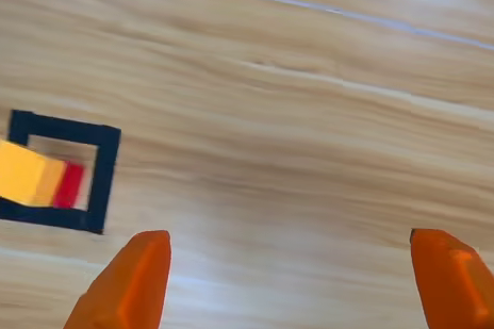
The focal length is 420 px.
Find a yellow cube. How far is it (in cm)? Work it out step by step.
Pixel: (20, 175)
Edges: (12, 200), (31, 151)
Size in pixels = sqrt((31 - 12)^2 + (200 - 151)^2) = 53 px
True size ≈ 3.9 cm
Depth = focal length * true size / size in pixels = 420 * 3.9 / 53 = 30.9 cm
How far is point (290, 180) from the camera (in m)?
0.411
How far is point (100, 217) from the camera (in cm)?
39.5
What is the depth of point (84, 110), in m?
0.392
